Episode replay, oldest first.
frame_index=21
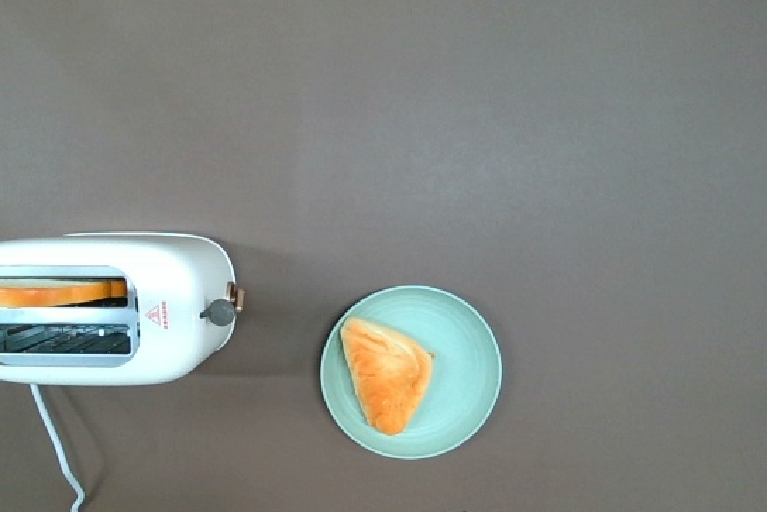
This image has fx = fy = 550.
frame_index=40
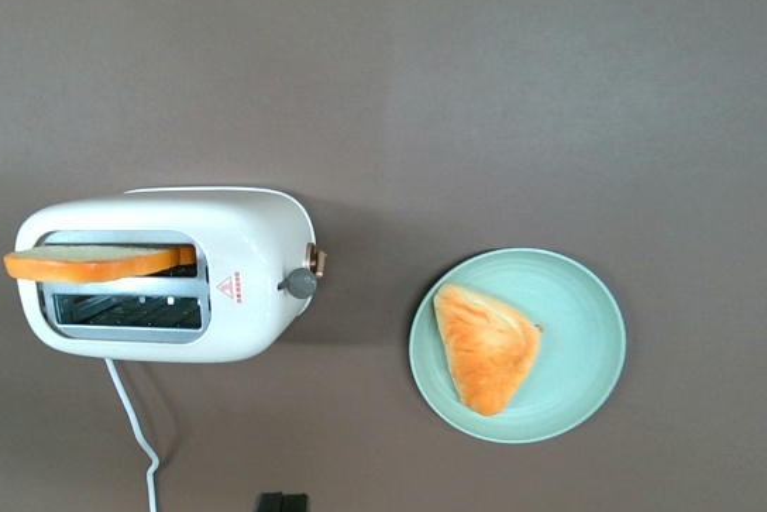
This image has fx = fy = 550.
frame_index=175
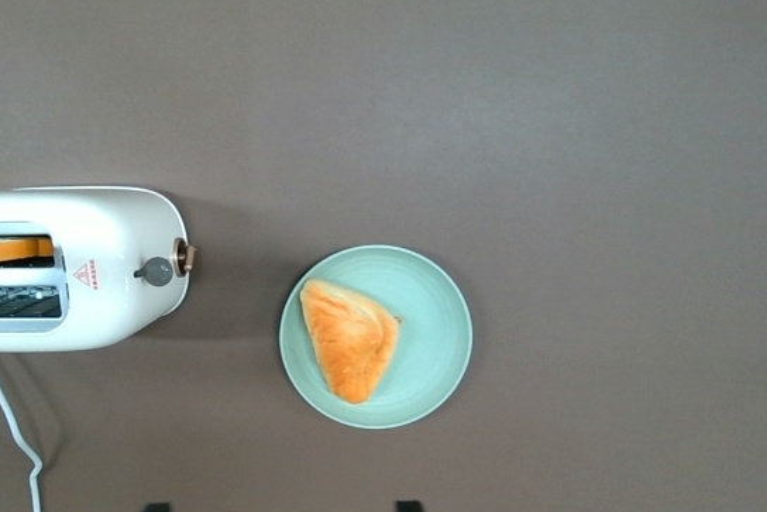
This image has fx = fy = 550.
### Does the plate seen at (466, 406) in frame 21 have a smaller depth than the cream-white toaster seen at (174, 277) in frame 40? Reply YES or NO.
NO

